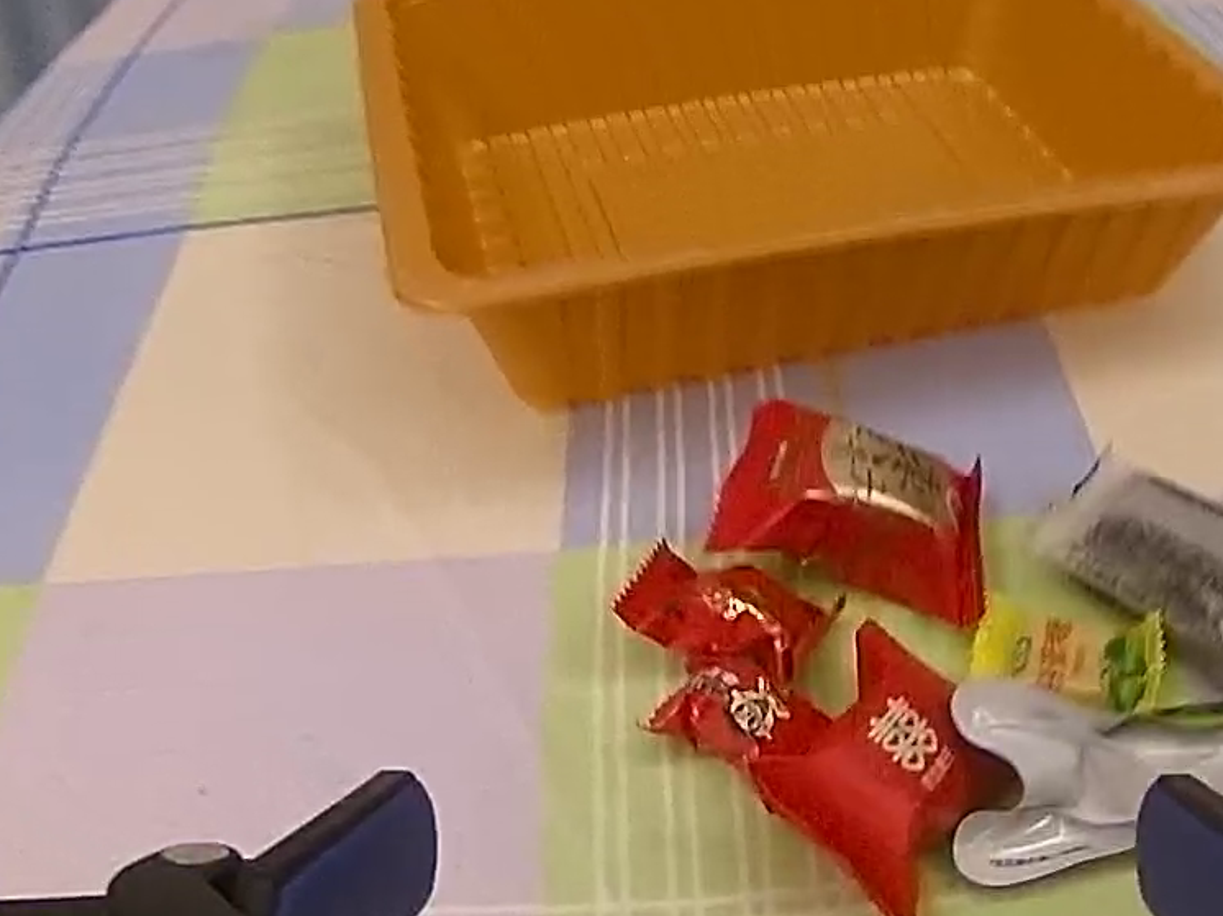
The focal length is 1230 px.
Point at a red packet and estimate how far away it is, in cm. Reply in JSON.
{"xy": [833, 494], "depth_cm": 27.6}
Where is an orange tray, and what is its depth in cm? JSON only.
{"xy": [659, 161], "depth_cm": 43.7}
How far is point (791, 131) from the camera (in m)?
0.45
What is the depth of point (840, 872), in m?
0.24
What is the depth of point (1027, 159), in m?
0.45
